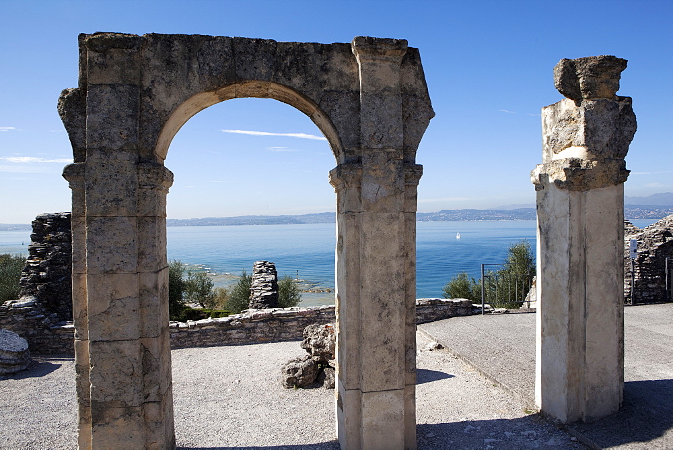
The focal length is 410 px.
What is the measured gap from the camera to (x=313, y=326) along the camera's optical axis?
26.8 feet

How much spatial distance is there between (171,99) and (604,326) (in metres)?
5.93

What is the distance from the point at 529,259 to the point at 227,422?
1835 centimetres

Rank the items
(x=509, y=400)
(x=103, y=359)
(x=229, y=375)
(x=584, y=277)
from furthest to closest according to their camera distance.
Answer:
1. (x=229, y=375)
2. (x=509, y=400)
3. (x=584, y=277)
4. (x=103, y=359)

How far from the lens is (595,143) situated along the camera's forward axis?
17.1 ft

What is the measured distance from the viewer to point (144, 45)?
13.8ft

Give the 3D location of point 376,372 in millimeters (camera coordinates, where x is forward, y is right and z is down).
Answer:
(4551, 449, 1649)

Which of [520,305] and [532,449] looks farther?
[520,305]

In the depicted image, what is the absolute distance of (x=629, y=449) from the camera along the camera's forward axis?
4.59m

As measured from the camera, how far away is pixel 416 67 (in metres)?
4.70

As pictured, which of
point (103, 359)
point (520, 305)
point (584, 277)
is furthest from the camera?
point (520, 305)

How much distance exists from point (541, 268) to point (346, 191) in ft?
10.3

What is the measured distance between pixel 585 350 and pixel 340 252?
3437mm

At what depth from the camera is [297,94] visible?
4.57 metres

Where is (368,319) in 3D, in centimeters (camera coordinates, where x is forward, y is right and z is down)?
(452, 36, 105)

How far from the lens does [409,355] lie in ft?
15.4

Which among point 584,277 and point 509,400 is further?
point 509,400

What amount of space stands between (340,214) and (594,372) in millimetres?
3900

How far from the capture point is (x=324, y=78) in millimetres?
4520

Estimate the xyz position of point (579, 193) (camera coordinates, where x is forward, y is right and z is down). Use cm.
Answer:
(521, 313, -41)

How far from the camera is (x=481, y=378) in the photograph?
724cm

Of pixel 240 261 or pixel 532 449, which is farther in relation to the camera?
pixel 240 261

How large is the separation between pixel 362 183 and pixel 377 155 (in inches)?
14.0
